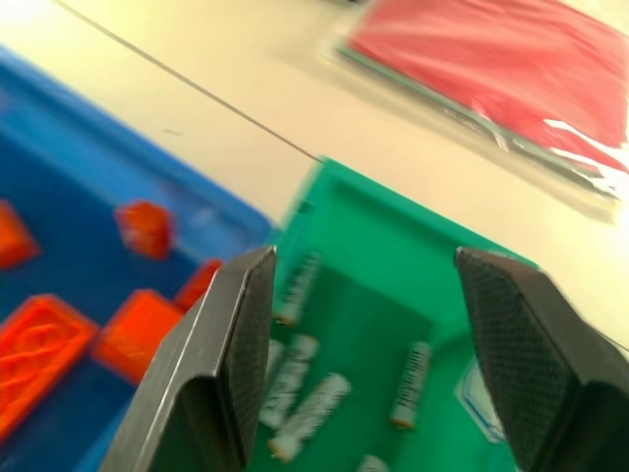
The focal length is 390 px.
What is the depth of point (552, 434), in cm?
6.2
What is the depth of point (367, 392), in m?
0.206
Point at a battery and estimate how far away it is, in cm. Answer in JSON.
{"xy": [414, 379], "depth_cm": 21.3}
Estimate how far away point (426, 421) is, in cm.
20.2
